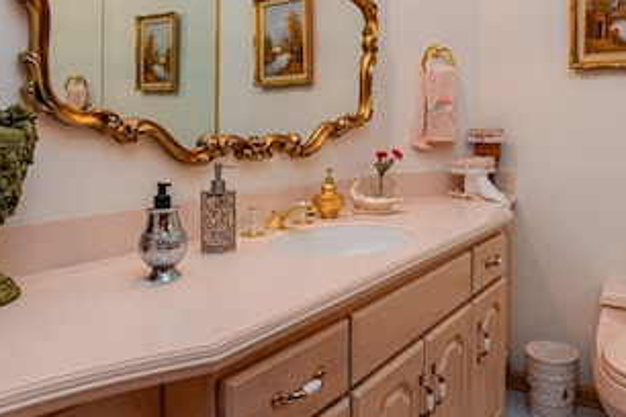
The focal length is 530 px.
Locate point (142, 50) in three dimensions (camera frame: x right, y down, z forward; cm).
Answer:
(-40, -38, 128)

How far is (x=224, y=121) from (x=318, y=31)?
524 millimetres

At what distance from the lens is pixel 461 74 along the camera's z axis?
85.0 inches

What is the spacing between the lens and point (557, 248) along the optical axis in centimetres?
210

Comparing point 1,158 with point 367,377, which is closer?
point 1,158

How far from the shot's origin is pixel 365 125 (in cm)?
198

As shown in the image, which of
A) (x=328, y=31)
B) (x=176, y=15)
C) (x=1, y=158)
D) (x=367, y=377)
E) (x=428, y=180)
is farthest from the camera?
(x=428, y=180)

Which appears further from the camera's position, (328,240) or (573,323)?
(573,323)

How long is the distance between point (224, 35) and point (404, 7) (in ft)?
3.00

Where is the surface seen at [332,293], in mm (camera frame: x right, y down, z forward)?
(42, 140, 945)

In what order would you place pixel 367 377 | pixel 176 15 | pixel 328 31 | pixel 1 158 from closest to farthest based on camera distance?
pixel 1 158
pixel 367 377
pixel 176 15
pixel 328 31

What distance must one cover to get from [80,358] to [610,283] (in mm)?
1879

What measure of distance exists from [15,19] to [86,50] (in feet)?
0.46

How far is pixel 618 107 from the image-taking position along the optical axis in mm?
1880

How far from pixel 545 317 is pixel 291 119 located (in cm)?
137

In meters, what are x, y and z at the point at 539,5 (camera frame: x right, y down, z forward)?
(0.95, -0.85, 2.01)

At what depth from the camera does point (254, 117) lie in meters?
1.58

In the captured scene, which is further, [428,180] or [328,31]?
[428,180]

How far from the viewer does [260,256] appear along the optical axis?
1256 millimetres

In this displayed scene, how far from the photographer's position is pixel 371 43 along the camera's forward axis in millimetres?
1943

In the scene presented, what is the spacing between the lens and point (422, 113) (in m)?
2.09

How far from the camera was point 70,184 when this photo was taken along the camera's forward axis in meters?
1.20

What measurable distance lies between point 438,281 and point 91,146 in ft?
2.84
